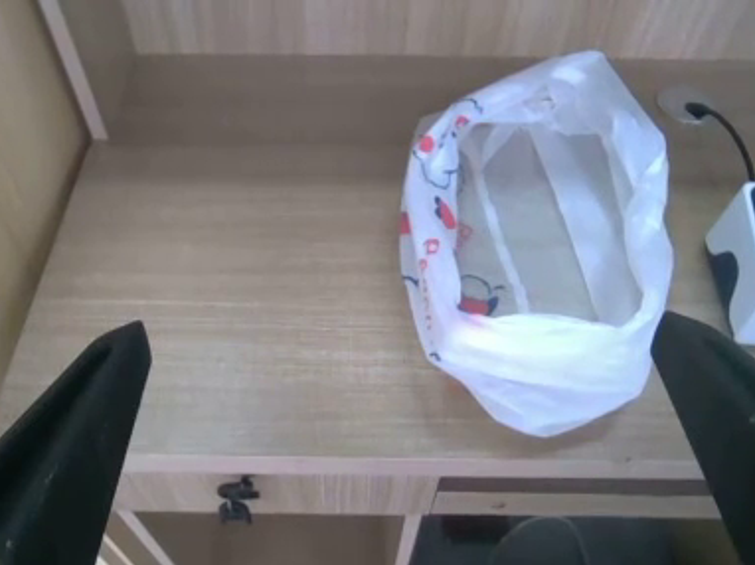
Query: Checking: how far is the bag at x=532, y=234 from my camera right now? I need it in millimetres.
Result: 535 mm
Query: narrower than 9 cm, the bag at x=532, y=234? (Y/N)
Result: N
